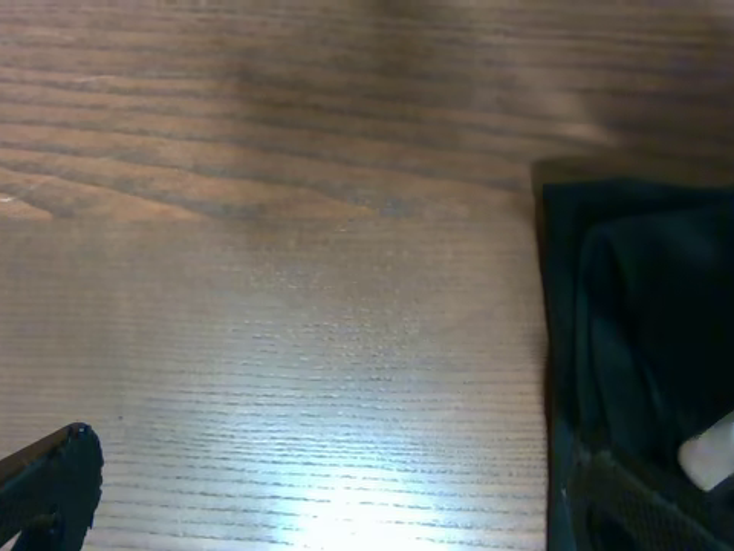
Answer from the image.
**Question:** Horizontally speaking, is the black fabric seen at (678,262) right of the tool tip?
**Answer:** yep

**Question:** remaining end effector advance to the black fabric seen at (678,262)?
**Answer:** 0.152 m

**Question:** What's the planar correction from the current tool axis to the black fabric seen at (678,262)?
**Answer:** right: 0.174 m, down: 0.029 m

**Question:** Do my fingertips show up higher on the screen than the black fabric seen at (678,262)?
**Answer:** nope

